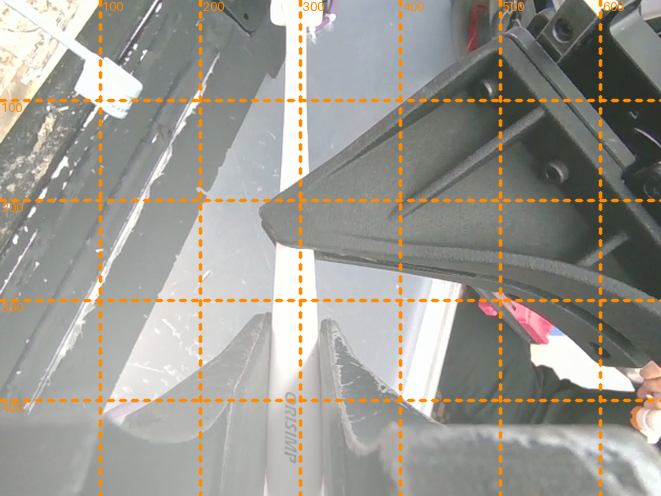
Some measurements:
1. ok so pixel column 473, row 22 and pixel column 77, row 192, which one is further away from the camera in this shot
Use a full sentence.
Measured from the camera, the farther of pixel column 473, row 22 and pixel column 77, row 192 is pixel column 473, row 22.
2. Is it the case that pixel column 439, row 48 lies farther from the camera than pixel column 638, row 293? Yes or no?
Yes.
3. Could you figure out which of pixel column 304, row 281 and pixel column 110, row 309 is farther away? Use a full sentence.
Of pixel column 304, row 281 and pixel column 110, row 309, the one farther from the camera is pixel column 110, row 309.
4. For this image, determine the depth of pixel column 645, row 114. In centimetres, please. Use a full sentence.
The camera sees pixel column 645, row 114 at a depth of 11.5 centimetres.
